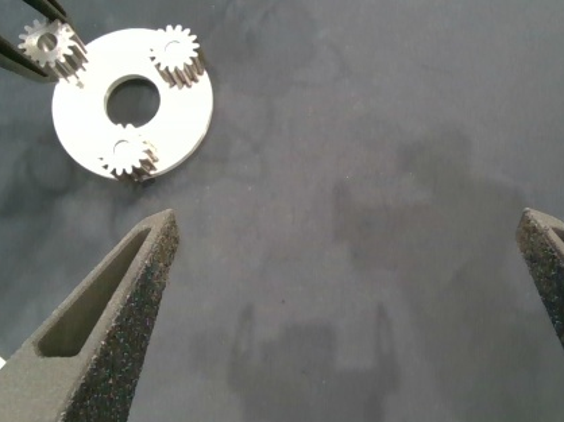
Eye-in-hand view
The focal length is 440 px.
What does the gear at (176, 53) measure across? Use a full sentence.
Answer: The breadth of the gear at (176, 53) is about 4.0 cm.
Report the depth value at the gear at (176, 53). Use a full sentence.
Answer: The z-distance from the camera to the gear at (176, 53) is 36.5 cm.
